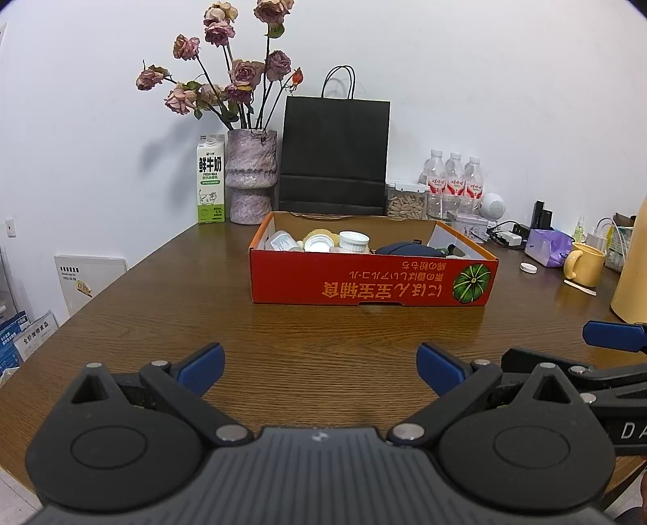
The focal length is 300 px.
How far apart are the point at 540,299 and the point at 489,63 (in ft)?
2.41

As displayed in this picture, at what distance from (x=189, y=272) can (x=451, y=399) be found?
45.6 cm

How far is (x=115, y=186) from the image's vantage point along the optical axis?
0.82 meters

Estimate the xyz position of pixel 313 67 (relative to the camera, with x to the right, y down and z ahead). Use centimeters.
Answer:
(-2.1, -55.9, 69.6)

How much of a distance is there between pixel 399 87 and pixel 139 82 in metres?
0.68

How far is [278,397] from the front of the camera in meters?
0.23

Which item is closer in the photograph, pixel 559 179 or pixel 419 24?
pixel 419 24

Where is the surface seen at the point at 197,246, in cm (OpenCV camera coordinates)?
(-25.2, -4.9, 57.7)

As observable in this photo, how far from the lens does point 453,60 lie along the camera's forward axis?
664mm

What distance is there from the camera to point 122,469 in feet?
0.13

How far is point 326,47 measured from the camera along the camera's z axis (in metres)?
0.67

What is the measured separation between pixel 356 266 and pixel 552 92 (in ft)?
3.29

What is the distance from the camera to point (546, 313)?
0.37 meters

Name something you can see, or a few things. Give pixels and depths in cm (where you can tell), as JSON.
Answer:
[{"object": "brown wooden table", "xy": [202, 315], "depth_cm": 34.1}, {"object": "red cardboard box", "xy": [372, 283], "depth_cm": 36.6}, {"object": "black paper bag", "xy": [334, 156], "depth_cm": 68.8}, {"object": "dark blue pouch", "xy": [409, 249]}, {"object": "yellow mug", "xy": [584, 265]}, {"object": "milk carton", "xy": [210, 180], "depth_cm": 72.2}]

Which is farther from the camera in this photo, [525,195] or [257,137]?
[525,195]

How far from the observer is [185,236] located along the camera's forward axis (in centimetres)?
63.3

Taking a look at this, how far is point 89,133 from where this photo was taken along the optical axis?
2.434 ft

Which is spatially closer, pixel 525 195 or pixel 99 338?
pixel 99 338
